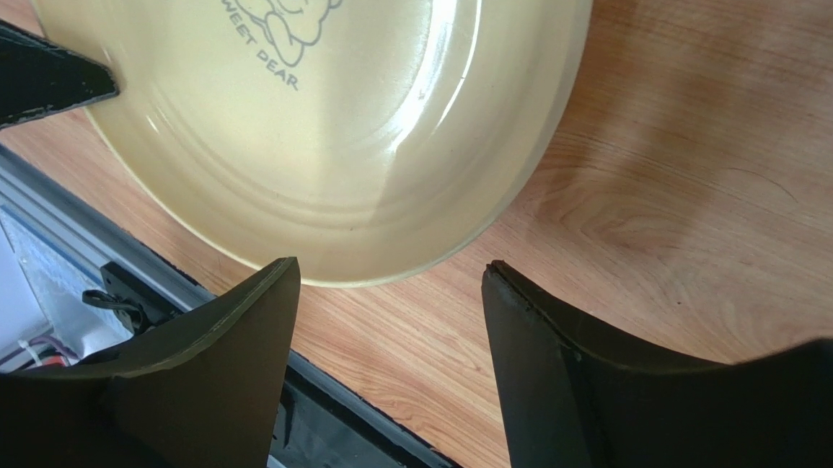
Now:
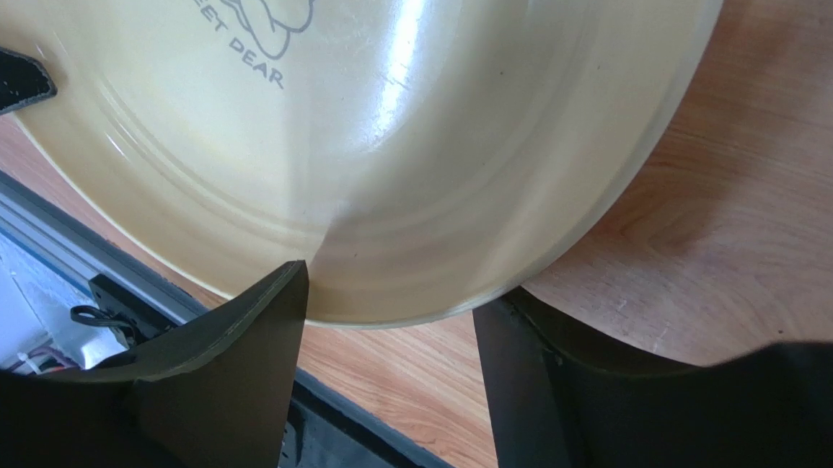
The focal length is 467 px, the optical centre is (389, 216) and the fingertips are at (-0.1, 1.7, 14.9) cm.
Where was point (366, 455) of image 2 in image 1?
[349, 434]
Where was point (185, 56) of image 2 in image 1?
[224, 67]
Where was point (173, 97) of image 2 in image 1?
[209, 100]
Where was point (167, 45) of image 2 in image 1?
[209, 57]
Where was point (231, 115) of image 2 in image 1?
[257, 116]
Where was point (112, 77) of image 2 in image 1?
[163, 81]
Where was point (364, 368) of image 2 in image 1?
[351, 347]
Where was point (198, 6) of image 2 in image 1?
[234, 24]
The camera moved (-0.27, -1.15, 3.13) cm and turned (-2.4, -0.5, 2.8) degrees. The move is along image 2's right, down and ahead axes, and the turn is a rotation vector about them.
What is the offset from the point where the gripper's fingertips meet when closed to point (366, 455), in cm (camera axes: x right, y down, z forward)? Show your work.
Same point in image 1: (349, 434)
Lens distortion: small
Corrected for the turn = (349, 434) rotated by (2.4, 0.5, -2.8) degrees = (364, 412)
Shift in y = 412 − 455 = -43 px
Pixels from centre = 412 − 216 = 196 px
Depth = (focal length × move down − pixels from centre × move ahead) ÷ shift = (467 × (-1.15) − 196 × 3.13) ÷ (-43) = (-537.05 − 613.48) ÷ (-43) = -1150.53 ÷ (-43) = 26.8 cm
Right of the camera = (x − centre x) × depth ÷ focal length = (366 − 389) × 26.8 ÷ 467 = -1.3 cm
Down from the camera = (y − centre y) × depth ÷ focal length = (455 − 216) × 26.8 ÷ 467 = 13.7 cm
Offset = (right, down, depth) − fingertips = (-1.3, 13.7, 26.8) − (-0.1, 1.7, 14.9) = (-1.2, 12.0, 11.9) cm
Would the fingertips close on that exact spot? no
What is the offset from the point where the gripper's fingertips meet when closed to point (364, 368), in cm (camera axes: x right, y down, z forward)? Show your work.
Same point in image 1: (351, 347)
Lens distortion: small
Corrected for the turn = (351, 347) rotated by (2.4, 0.5, -2.8) degrees = (361, 328)
Shift in y = 328 − 368 = -40 px
Pixels from centre = 328 − 216 = 112 px
Depth = (focal length × move down − pixels from centre × move ahead) ÷ shift = (467 × (-1.15) − 112 × 3.13) ÷ (-40) = (-537.05 − 350.56) ÷ (-40) = -887.61 ÷ (-40) = 22.2 cm
Right of the camera = (x − centre x) × depth ÷ focal length = (364 − 389) × 22.2 ÷ 467 = -1.2 cm
Down from the camera = (y − centre y) × depth ÷ focal length = (368 − 216) × 22.2 ÷ 467 = 7.2 cm
Offset = (right, down, depth) − fingertips = (-1.2, 7.2, 22.2) − (-0.1, 1.7, 14.9) = (-1.1, 5.5, 7.3) cm
Would the fingertips close on that exact spot? no
